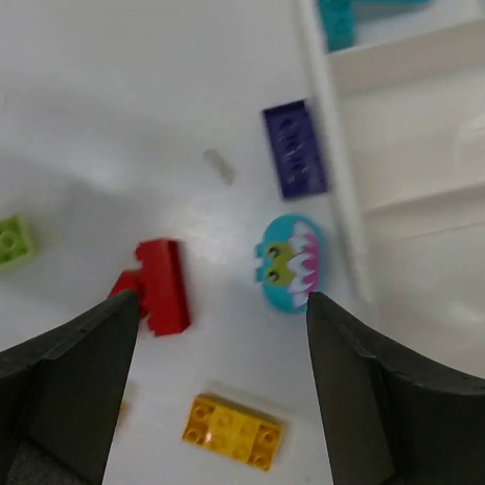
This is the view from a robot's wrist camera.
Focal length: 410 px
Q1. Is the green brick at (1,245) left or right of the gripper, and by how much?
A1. Left: 16.2 cm

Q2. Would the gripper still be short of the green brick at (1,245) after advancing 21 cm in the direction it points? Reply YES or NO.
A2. NO

